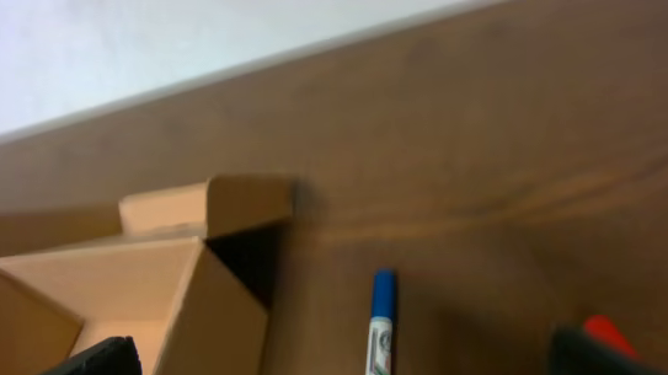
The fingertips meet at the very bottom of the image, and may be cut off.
How far does the camera sit from the blue marker?
26.6 cm

how much do we shift the wrist sideways to center the fingers on the box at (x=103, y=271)
left 15.6 cm

The gripper needs to line up with the blue marker; what side-to-side move does that take?
right 3.7 cm

How far is the box from me, looking through this camera?
27.8 cm

